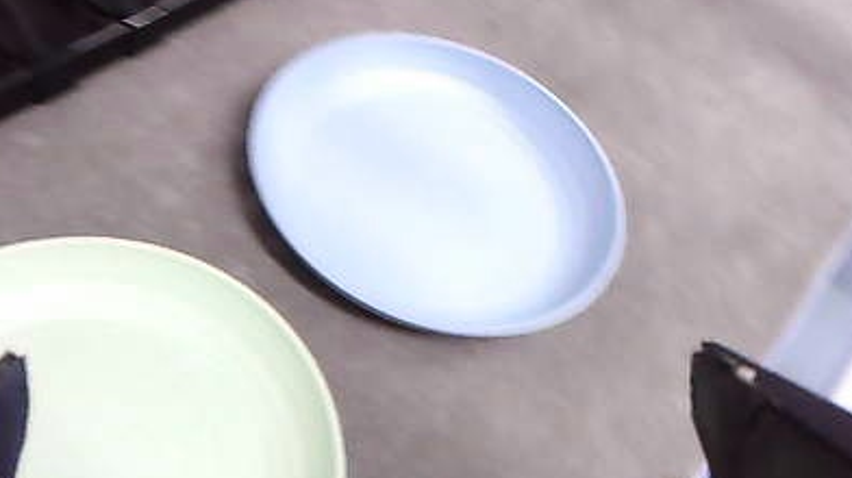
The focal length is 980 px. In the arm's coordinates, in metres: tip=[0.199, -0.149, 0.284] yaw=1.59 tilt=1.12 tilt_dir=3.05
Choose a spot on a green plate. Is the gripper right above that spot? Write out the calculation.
Green plate: at (88, 466)
Going straight down, the gripper lands: below the picture
Offset right in the picture: about -0.054 m
Offset up in the picture: about 0.119 m
Picture right, in the arm's axes = (cos(yaw), sin(yaw)) = (cos(1.59), sin(1.59)) = (-0.019, 1.000)
Picture up, in the arm's axes = (-sin(yaw), cos(yaw)) = (-1.000, -0.019)
Move = offset right * picture right + offset up * picture up = -0.054 * (-0.019, 1.000) + 0.119 * (-1.000, -0.019) = (-0.118, -0.056) m
Goal = tip + move = (0.199, -0.149) + (-0.118, -0.056) = (0.081, -0.205) m
Length of the move = sqrt((-0.118)^2 + (-0.056)^2) = 0.131 m
Lined up (within 0.02 m)? 0.131 >= 0.02, so no
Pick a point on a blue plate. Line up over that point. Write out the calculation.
Blue plate: at (433, 183)
Going straight down, the gripper lands: below the picture
Offset right in the picture: about 0.096 m
Offset up in the picture: about 0.299 m
Picture right, in the arm's axes = (cos(yaw), sin(yaw)) = (cos(1.59), sin(1.59)) = (-0.019, 1.000)
Picture up, in the arm's axes = (-sin(yaw), cos(yaw)) = (-1.000, -0.019)
Move = offset right * picture right + offset up * picture up = 0.096 * (-0.019, 1.000) + 0.299 * (-1.000, -0.019) = (-0.301, 0.090) m
Goal = tip + move = (0.199, -0.149) + (-0.301, 0.090) = (-0.102, -0.059) m
Length of the move = sqrt((-0.301)^2 + 0.090^2) = 0.314 m
Lined up before moving (within 0.02 m)? 0.314 >= 0.02, so no
